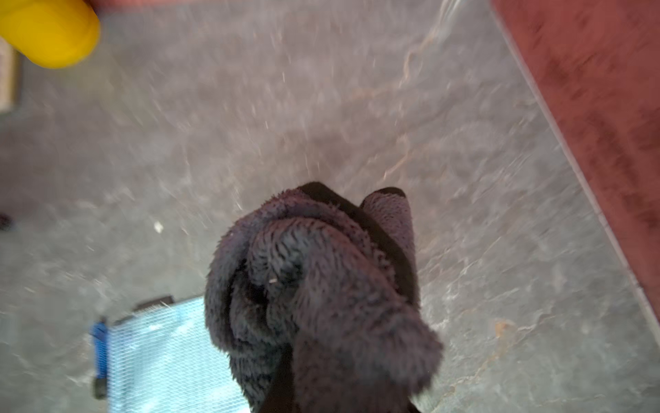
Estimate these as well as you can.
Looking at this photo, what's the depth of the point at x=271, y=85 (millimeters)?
283 mm
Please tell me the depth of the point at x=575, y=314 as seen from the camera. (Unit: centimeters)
22.5 cm
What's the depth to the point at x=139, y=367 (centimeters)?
21.2 cm
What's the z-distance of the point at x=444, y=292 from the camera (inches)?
9.0 in
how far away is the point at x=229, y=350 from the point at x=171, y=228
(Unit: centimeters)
20.4 cm
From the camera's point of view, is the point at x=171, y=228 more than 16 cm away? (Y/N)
Y
